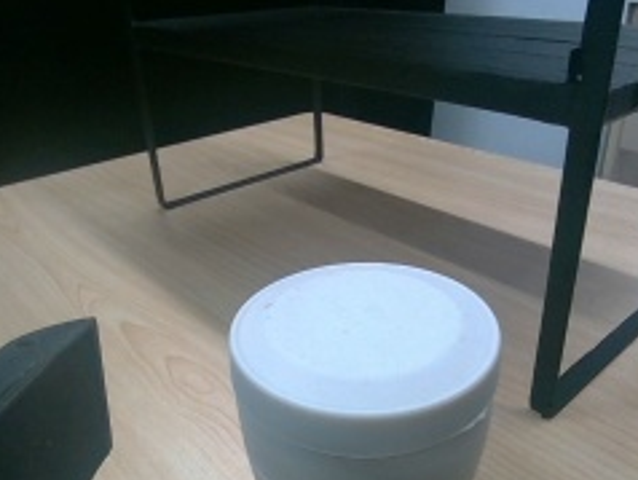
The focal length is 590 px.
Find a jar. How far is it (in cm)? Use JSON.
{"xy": [365, 419], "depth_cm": 11.2}
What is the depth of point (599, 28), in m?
0.226
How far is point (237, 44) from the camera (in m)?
0.419
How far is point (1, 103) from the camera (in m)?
1.187
